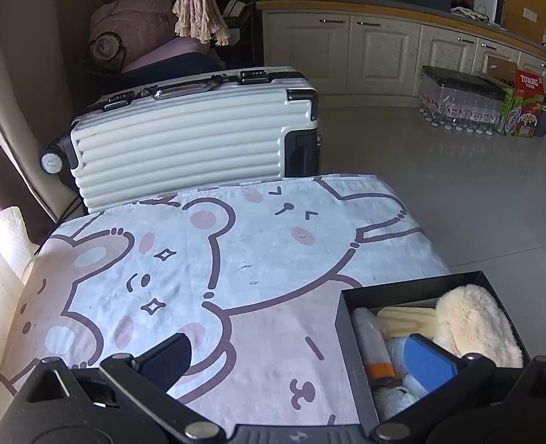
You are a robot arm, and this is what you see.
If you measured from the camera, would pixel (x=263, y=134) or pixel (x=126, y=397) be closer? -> pixel (x=126, y=397)
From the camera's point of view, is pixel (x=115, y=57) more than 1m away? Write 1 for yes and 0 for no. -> 0
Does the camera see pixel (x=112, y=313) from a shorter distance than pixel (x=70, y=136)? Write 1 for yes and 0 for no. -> 1
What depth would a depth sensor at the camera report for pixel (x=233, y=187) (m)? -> 0.611m
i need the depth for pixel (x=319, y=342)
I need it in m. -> 0.368m
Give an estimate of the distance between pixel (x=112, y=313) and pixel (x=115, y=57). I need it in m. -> 0.594m
